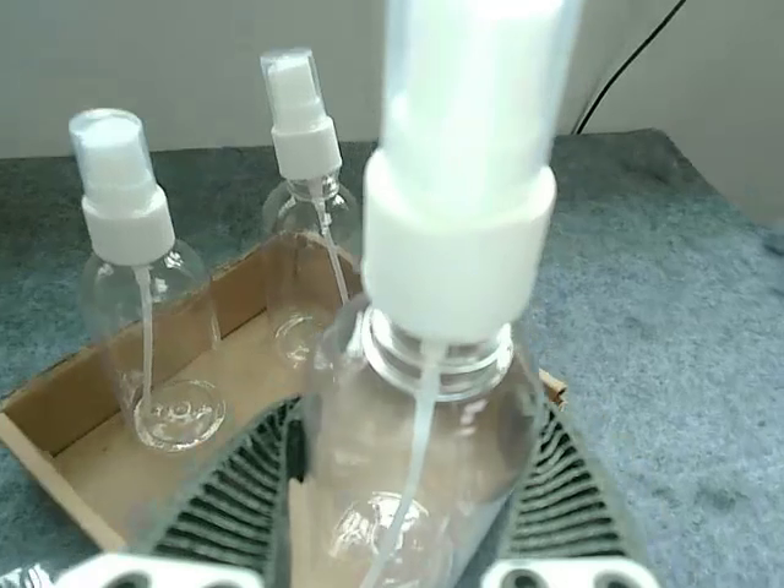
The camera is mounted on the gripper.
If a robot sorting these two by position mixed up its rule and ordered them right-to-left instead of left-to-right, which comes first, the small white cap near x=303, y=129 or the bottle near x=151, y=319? The small white cap.
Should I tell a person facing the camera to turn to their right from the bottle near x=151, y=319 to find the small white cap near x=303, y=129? No.
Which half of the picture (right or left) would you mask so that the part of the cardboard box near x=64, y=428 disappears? Left.
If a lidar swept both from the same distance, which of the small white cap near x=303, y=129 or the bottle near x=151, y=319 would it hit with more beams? The bottle.
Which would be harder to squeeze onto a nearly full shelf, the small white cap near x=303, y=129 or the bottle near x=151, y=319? The bottle.
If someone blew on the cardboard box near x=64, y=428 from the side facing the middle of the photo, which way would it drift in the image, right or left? Left.
